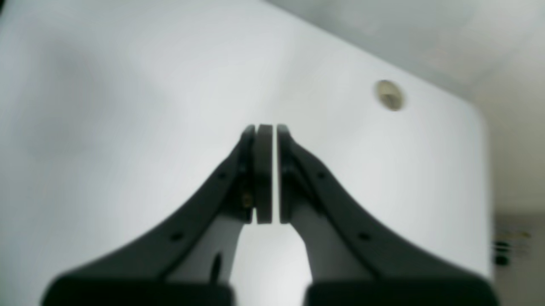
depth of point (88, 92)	12.2 inches
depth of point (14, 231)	9.8 inches
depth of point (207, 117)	13.4 inches
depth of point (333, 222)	2.5 inches
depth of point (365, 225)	2.4 inches
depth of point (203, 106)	13.4 inches
